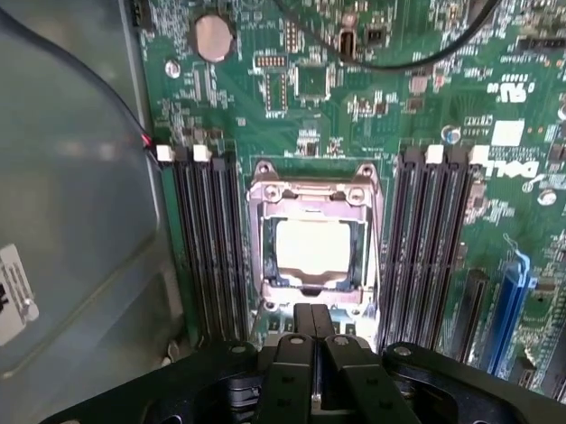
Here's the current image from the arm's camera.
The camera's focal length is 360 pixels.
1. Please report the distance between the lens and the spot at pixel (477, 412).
8.2 centimeters.
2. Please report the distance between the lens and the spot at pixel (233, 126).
19.5 centimeters.
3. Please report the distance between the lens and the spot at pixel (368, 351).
10.7 centimeters.
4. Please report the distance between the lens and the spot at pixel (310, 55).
17.4 centimeters.
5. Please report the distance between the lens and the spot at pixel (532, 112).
16.9 centimeters.
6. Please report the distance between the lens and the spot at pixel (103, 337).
16.9 centimeters.
